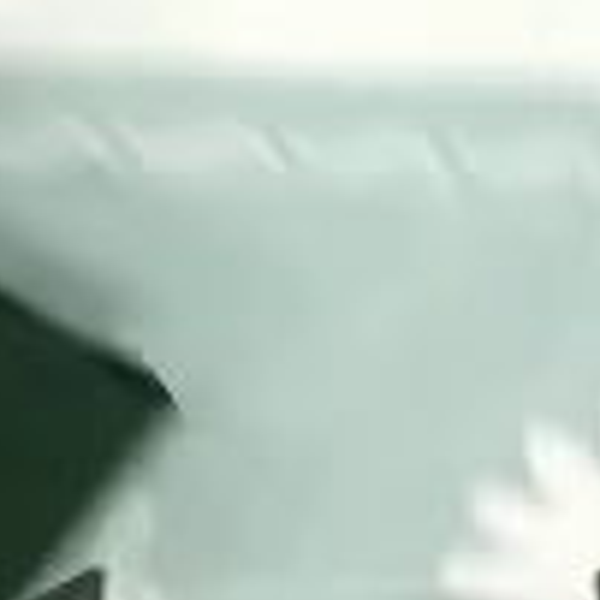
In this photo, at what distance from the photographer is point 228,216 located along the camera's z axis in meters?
0.30

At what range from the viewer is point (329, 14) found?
29.4 centimetres

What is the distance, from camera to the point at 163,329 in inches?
12.28

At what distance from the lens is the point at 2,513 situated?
0.33 metres

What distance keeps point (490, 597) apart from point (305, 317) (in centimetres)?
8.6

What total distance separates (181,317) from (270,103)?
0.05 meters

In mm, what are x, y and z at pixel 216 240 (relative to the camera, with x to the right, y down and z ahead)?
(-19, -13, 307)

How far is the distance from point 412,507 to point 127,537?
0.227 ft

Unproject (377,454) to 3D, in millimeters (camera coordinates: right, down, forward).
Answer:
(18, 37, 322)

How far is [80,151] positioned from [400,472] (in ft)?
0.35

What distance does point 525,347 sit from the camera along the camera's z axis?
12.38 inches

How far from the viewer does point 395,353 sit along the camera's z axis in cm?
31.5

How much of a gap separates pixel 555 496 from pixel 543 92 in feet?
0.32

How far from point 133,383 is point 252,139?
63 millimetres

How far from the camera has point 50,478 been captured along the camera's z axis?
1.057ft

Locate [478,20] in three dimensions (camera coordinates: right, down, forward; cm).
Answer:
(3.8, -6.0, 29.4)

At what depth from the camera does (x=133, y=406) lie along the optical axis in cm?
31.7

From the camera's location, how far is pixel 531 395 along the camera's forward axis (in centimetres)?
31.8
